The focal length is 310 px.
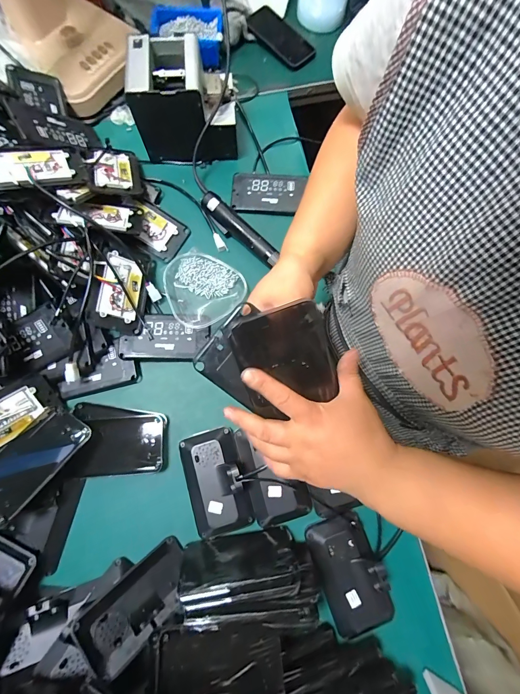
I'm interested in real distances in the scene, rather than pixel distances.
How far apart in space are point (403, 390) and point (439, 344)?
0.075 m

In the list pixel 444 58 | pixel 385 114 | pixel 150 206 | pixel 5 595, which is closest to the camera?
pixel 444 58

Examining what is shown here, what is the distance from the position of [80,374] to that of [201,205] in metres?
0.384

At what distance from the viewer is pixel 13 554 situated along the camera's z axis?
467mm

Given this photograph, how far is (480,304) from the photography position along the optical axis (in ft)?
0.686

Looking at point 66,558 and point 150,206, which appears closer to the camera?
point 66,558

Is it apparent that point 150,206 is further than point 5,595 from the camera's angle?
Yes

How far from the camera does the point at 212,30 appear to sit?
27.39 inches

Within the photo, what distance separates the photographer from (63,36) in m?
0.620

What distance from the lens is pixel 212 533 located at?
1.584 ft

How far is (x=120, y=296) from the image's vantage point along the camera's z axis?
528mm

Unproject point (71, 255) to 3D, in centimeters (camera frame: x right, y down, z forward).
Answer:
(-31.8, -15.4, 51.9)

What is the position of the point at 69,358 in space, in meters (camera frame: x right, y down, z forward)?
(-0.319, 0.019, 0.515)

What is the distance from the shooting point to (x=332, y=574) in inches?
18.21

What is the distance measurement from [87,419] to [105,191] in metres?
0.400

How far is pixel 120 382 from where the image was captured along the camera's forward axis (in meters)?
0.538

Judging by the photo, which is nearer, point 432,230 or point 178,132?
point 432,230

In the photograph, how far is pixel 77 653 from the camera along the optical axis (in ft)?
1.362

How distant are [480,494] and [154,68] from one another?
0.768 meters

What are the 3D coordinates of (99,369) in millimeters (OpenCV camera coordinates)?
(-281, 39, 538)

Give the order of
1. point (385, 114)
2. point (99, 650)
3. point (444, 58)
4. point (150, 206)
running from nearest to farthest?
point (444, 58) < point (385, 114) < point (99, 650) < point (150, 206)

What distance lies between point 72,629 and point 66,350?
386 millimetres

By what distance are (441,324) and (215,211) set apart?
19.14 inches
